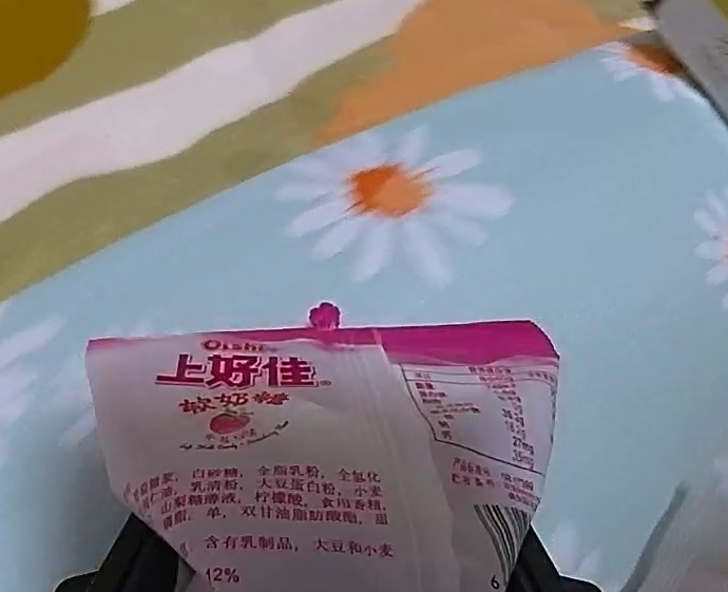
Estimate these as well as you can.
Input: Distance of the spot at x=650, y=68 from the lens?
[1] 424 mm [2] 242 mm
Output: 2
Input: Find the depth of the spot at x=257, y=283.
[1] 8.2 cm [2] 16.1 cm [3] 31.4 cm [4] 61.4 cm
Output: 2
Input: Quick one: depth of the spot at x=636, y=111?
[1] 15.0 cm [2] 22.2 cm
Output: 2
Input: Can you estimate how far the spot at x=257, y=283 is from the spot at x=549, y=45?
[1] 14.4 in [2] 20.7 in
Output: 1
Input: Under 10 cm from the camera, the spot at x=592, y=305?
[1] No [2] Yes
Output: 1
